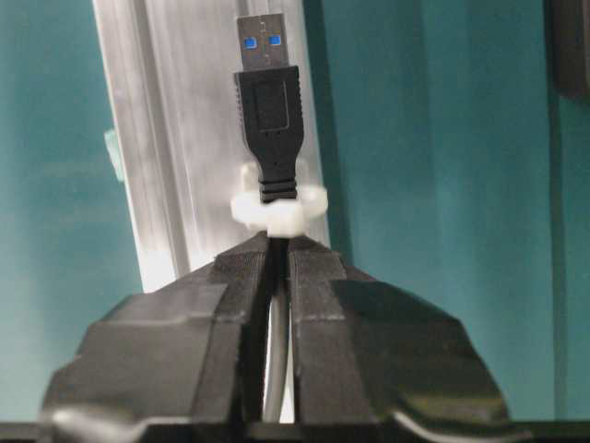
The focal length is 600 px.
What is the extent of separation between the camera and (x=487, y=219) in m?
0.223

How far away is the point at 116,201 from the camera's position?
0.206 metres

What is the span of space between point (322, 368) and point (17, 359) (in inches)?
7.02

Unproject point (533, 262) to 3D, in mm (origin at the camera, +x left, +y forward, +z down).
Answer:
(-92, 229, 12)

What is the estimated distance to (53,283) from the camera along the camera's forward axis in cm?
21.1

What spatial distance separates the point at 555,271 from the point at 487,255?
0.029 meters

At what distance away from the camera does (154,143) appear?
0.182 meters

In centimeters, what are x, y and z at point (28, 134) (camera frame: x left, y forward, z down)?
(8.8, 19.9, -3.2)

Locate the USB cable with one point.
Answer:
(268,120)

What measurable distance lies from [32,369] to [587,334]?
21.3 cm

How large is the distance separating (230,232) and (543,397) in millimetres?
146

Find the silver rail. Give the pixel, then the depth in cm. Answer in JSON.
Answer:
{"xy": [183, 139], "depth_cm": 18.2}

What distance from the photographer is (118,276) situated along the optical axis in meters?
0.211

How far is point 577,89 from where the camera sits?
20.2cm

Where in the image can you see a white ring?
[277, 209]

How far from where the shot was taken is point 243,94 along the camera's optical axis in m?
0.151

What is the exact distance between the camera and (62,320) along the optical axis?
0.214 m
